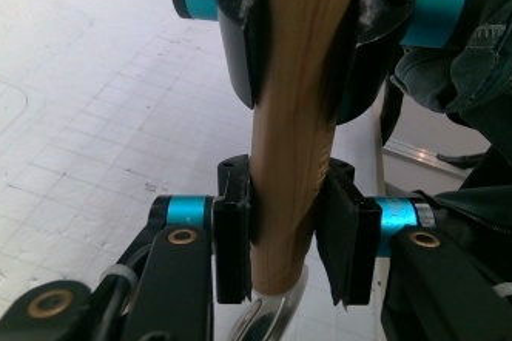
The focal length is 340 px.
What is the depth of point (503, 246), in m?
0.32
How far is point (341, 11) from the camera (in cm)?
6.5
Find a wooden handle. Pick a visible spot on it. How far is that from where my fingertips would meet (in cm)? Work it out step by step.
Where the fingertips would meet: at (278, 189), depth ≈ 11.4 cm
Wooden handle: at (293, 127), depth ≈ 7.7 cm
Forward = object depth − fingertip depth = 7.7 − 11.4 = -3.7 cm
Right of the fingertips ≈ 0.0 cm
Down from the fingertips ≈ -1.7 cm
Straight-line distance = √(forward² + right² + down²) = √((-3.7)² + 0.0² + (-1.7)²) = 4.1 cm
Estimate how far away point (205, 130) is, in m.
0.27
